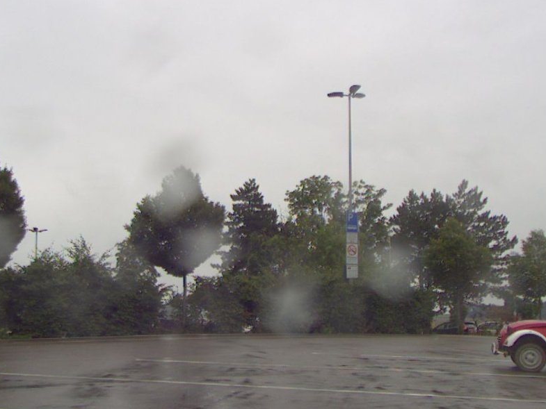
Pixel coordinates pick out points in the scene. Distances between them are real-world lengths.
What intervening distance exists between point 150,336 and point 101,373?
13.9ft

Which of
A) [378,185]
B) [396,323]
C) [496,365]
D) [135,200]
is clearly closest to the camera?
[496,365]

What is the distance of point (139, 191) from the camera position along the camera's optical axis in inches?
1056

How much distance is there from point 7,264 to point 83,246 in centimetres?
286

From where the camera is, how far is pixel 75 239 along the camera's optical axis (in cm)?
2480

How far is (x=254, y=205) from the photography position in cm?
6653

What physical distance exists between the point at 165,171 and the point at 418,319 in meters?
13.8

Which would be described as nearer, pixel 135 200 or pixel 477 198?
pixel 135 200

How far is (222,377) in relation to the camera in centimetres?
2627

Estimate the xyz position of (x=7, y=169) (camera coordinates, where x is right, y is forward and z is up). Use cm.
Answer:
(-903, 2264, 119)

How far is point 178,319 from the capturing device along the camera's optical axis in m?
26.5

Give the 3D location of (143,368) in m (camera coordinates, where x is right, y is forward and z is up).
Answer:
(-4.84, 24.78, -5.86)

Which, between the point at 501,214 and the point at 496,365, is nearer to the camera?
the point at 496,365

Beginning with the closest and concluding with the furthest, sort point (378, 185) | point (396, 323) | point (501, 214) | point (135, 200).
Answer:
point (135, 200)
point (396, 323)
point (501, 214)
point (378, 185)

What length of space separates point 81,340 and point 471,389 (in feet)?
54.0

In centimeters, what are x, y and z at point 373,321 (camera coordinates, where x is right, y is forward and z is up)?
(441, 3087, -504)

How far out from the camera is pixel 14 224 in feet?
76.0

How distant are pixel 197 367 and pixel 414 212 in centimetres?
3436

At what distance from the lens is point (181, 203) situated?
25.5 metres

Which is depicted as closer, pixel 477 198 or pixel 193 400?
pixel 193 400

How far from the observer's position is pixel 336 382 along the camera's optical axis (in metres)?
30.8

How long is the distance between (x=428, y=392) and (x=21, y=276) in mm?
16805

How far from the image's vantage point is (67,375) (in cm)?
2294
